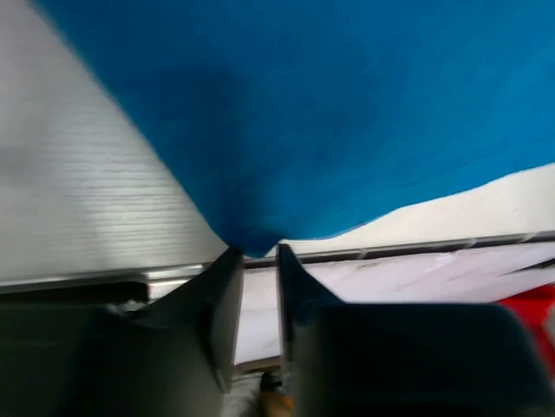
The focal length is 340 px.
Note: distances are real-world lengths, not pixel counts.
the spot at pixel 28,195 to the spot at pixel 398,263 dist - 8.0 in
Euclidean distance the spot at pixel 479,389 to the spot at pixel 273,101 - 2.7 in
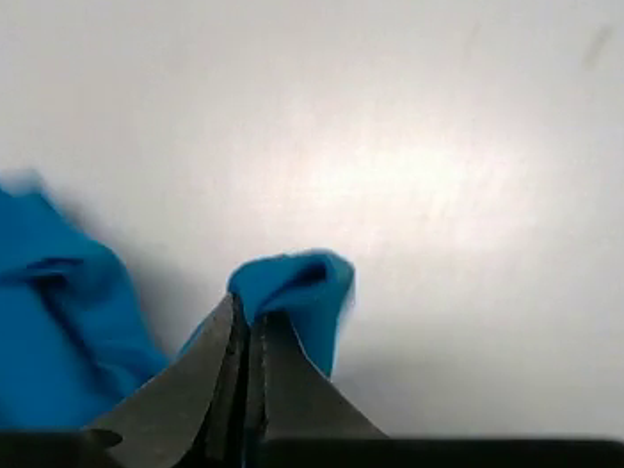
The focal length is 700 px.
the spot at pixel 89,260 to the spot at pixel 550,16 dist - 9.3 in
Euclidean distance the spot at pixel 132,411 to the spot at pixel 472,262 - 10.1 in
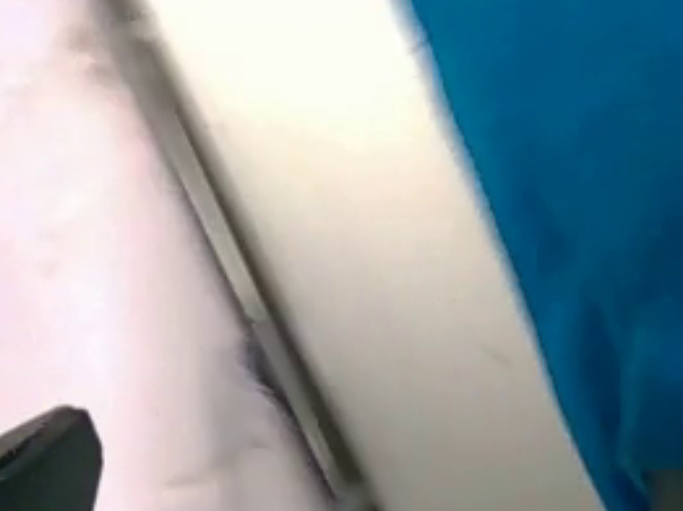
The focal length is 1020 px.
the spot at pixel 204,243 to the spot at pixel 548,129 dist - 2.9 in
Euclidean distance the spot at pixel 647,6 to the spot at pixel 108,175 - 4.3 in
